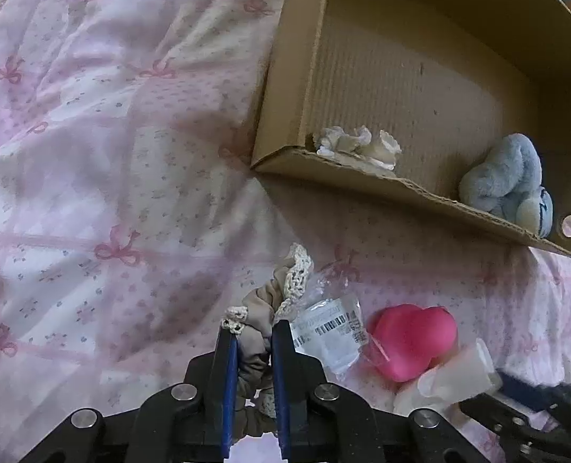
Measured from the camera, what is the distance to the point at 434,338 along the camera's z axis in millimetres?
156

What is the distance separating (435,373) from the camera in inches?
6.29

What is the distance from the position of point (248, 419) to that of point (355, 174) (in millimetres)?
93

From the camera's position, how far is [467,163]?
229mm

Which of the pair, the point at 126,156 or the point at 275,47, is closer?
the point at 126,156

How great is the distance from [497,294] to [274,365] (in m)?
0.22

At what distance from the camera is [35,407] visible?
0.369ft

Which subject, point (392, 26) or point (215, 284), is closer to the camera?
point (215, 284)

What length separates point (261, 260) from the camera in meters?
0.17

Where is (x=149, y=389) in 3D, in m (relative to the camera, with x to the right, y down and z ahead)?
(-0.065, 0.078, 0.137)

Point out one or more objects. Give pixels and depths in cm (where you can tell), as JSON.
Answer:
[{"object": "cardboard box", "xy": [294, 41]}, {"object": "blue plush", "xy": [503, 179], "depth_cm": 19.4}, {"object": "beige lace-trimmed scrunchie", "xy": [265, 296]}, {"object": "barcode label", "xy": [327, 321], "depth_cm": 16.5}, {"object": "quilt", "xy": [87, 137], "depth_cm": 14.8}, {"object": "pink heart-shaped toy", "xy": [411, 338], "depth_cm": 16.3}]

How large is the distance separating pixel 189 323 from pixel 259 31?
0.647 feet

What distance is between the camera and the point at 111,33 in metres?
0.17

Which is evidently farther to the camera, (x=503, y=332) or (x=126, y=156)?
(x=503, y=332)

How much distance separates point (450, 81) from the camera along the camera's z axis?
0.722 feet

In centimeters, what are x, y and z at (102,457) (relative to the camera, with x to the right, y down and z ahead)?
(-4.3, 5.5, 5.6)

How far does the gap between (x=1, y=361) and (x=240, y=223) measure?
6.12 inches

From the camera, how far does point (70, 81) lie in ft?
0.52
